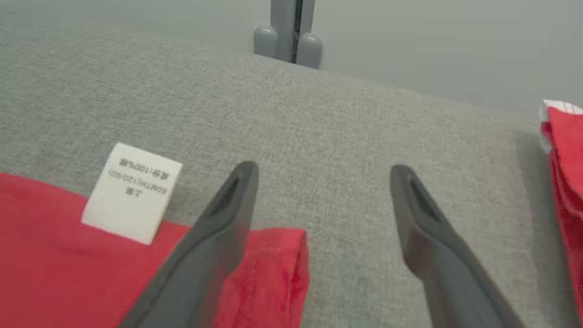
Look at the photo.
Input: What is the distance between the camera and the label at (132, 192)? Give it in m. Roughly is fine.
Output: 0.13 metres.
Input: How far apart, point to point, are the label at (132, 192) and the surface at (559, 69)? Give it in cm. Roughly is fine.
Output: 56 centimetres.
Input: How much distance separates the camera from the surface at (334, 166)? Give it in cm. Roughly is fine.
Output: 17 centimetres.
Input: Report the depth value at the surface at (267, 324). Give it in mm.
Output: 103 millimetres.
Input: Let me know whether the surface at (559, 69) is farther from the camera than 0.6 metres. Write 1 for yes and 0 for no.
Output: 0
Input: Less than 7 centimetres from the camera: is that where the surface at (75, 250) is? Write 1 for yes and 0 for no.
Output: 0
